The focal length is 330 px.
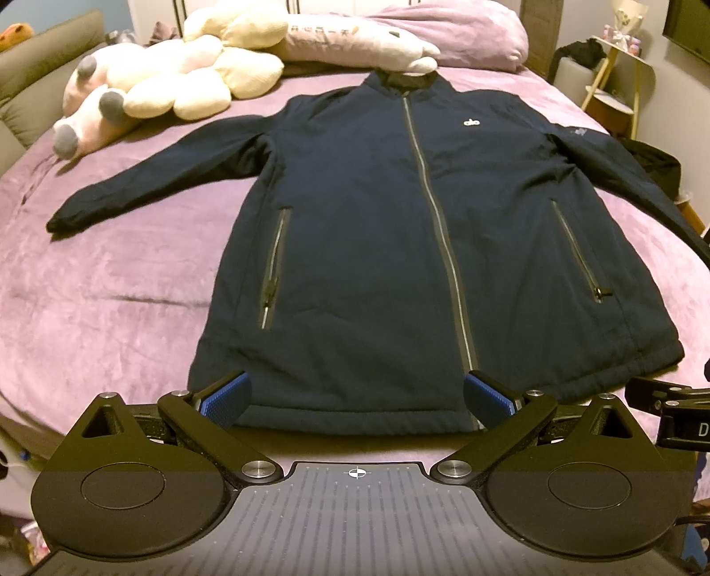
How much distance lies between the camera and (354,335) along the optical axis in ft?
0.736

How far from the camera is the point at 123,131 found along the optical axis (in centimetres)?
64.0

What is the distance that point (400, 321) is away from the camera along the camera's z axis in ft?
0.762

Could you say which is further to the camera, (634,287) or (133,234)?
(133,234)

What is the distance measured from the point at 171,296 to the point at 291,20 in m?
0.840

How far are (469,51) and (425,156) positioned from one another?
740mm

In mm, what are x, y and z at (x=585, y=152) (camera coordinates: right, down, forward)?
(328, -201, 362)

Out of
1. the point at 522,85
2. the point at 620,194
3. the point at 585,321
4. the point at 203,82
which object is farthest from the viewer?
the point at 522,85

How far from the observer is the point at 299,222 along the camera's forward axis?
0.947ft

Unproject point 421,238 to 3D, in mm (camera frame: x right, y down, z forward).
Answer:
(55, -46, 279)

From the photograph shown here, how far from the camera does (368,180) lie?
0.329m

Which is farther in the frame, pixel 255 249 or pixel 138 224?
pixel 138 224

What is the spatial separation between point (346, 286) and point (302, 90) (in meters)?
0.682

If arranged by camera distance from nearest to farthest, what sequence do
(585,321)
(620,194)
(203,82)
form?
(585,321), (620,194), (203,82)

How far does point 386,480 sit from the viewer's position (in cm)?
5.8

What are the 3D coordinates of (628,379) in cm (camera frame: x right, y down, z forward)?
(23.0, 7.4, 20.3)

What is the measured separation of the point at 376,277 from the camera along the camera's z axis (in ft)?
0.831

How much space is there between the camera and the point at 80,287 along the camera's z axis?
0.888 feet

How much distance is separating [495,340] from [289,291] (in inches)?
6.12

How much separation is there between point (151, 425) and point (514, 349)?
225 millimetres

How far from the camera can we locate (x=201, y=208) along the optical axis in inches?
13.35

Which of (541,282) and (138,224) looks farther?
(138,224)

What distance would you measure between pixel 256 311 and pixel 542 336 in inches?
8.44
